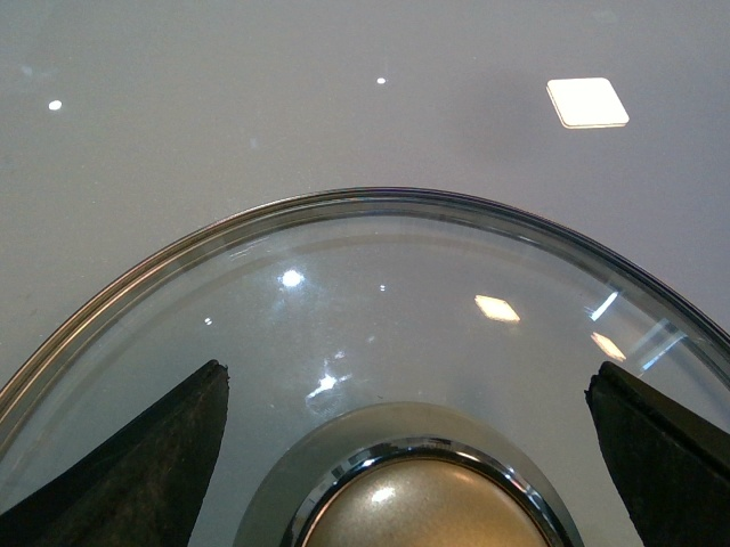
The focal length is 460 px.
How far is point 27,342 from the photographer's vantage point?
15.8 centimetres

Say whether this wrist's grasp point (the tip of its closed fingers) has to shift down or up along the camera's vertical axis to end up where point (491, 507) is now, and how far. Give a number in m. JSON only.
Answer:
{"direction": "down", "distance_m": 0.019}

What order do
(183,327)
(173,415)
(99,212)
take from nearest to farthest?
(173,415), (183,327), (99,212)

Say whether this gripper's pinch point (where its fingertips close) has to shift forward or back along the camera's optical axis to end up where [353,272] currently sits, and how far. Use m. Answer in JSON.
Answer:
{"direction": "forward", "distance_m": 0.069}

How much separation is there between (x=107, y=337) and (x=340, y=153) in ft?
0.405

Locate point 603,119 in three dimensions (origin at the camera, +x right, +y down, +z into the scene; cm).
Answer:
(12.0, -8.0, 22.5)

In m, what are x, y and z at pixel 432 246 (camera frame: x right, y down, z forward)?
(0.026, -0.013, 0.175)

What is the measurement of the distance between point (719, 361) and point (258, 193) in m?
0.179

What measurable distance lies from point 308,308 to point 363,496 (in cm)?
9.3

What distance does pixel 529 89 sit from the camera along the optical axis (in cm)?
23.9

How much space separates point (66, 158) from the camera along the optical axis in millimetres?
211

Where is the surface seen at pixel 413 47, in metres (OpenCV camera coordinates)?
(0.028, -0.133, 0.258)

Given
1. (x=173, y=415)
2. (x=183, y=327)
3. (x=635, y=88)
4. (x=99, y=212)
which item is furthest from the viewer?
(x=635, y=88)

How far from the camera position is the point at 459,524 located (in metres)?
0.077

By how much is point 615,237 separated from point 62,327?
21.3 cm

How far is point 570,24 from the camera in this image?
272 millimetres

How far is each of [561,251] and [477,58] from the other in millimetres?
141

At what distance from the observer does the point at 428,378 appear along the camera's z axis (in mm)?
152

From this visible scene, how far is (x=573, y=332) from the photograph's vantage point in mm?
158

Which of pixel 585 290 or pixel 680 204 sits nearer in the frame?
pixel 585 290

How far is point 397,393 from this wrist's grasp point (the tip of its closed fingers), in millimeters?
50

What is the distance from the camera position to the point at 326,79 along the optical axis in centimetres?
24.2

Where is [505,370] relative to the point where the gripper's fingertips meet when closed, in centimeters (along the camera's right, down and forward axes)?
(3.9, 0.9, 5.0)

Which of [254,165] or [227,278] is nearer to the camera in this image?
[227,278]

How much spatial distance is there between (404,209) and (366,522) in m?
0.124

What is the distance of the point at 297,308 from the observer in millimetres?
166
